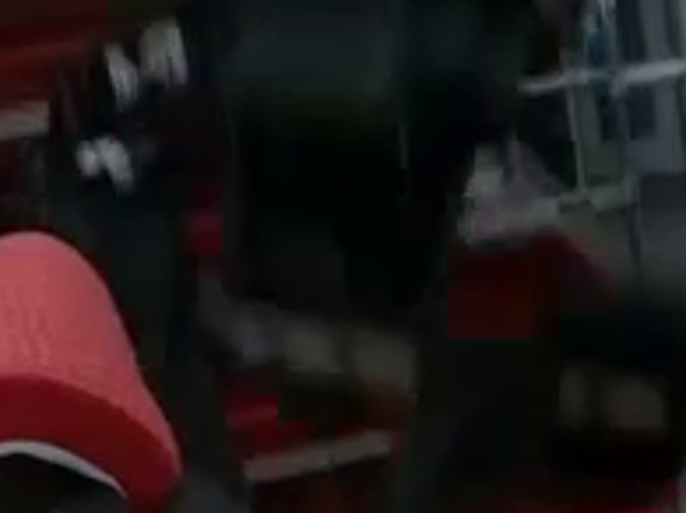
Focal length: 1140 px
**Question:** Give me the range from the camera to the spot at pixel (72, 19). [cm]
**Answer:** 200.5 cm

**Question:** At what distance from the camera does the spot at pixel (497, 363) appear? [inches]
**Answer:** 11.4 in

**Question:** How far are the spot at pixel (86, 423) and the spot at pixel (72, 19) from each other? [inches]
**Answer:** 79.2 in

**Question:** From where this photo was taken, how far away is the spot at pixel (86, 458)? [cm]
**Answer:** 9.6 cm

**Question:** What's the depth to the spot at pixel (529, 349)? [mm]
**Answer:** 291 mm

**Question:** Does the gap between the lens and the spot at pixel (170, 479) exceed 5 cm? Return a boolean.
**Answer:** true

